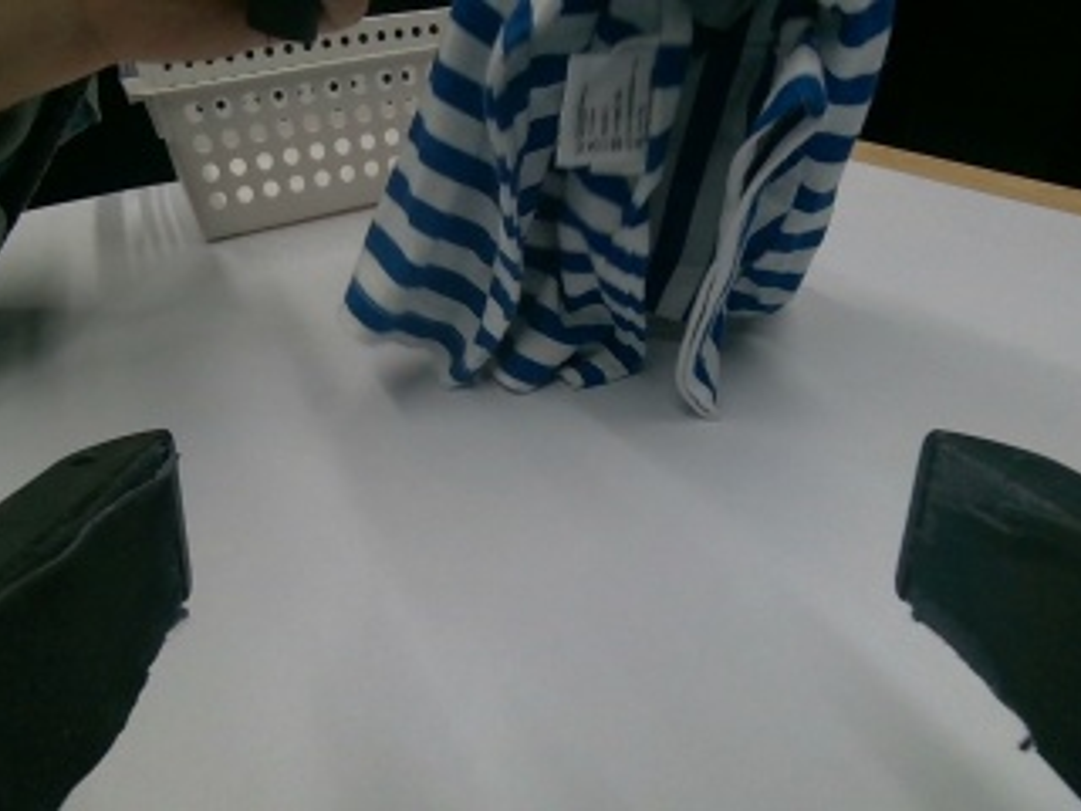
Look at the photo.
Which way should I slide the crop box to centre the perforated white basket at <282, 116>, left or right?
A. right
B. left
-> B
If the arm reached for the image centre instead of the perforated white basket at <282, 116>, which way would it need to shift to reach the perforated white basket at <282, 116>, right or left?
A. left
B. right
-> A
